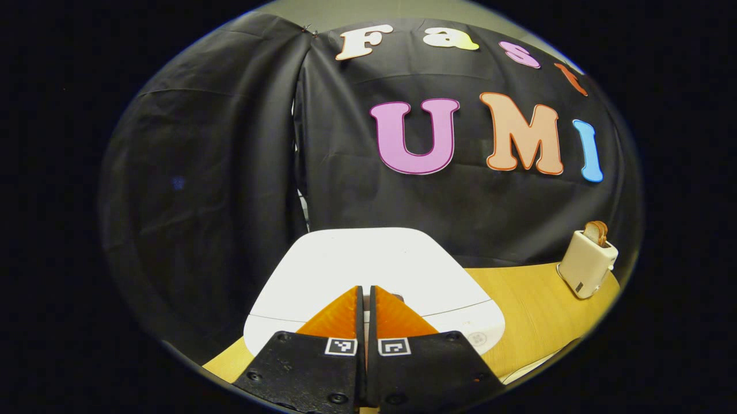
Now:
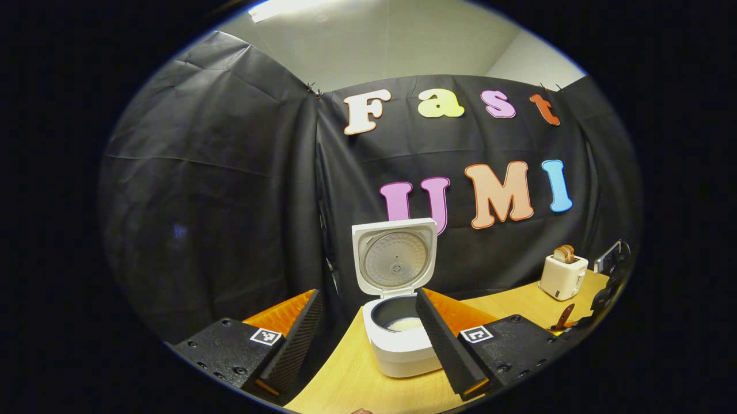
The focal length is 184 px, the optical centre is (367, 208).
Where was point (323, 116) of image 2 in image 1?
[316, 49]
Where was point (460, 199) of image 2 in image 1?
[472, 129]
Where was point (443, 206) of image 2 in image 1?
[450, 132]
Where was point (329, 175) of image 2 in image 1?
[309, 97]
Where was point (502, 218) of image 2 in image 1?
[526, 165]
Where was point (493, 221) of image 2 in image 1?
[514, 164]
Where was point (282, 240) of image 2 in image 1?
[236, 165]
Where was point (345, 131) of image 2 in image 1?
[337, 57]
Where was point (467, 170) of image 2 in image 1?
[483, 96]
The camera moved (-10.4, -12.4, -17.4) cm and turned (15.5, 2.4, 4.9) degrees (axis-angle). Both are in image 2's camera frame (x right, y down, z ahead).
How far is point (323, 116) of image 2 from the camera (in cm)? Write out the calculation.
In image 1: (316, 49)
Lens distortion: too large to triangulate
Estimated depth: about 91.4 cm
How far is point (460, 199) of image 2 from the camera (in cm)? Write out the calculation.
In image 1: (472, 129)
Lens distortion: too large to triangulate
Estimated depth: about 69.2 cm
